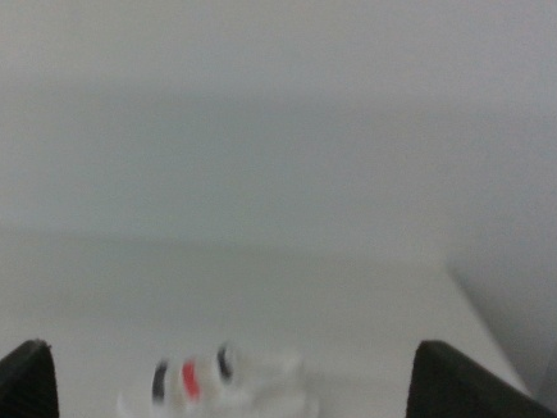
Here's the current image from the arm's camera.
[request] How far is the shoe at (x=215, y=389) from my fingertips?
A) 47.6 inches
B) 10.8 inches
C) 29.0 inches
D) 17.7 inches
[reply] B
